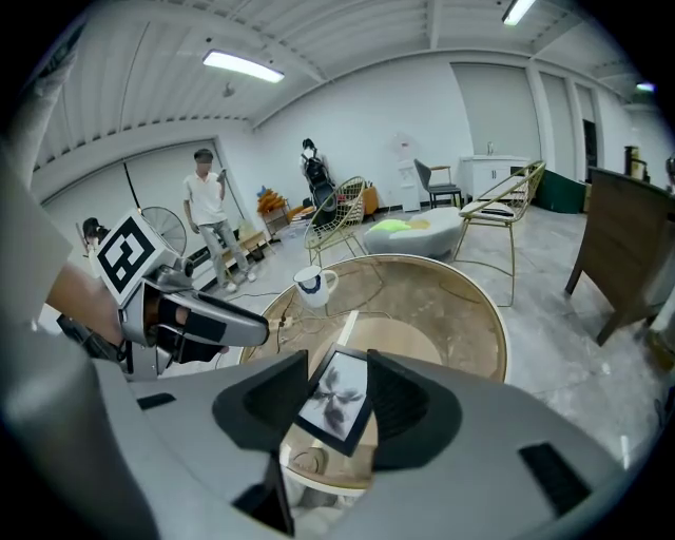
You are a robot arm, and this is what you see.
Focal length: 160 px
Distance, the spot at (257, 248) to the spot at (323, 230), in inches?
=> About 45.7 inches, straight-line.
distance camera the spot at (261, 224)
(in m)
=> About 3.040 meters from the camera.
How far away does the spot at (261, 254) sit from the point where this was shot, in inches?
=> Approximately 100.2 inches.
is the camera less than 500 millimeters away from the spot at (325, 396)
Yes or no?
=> yes
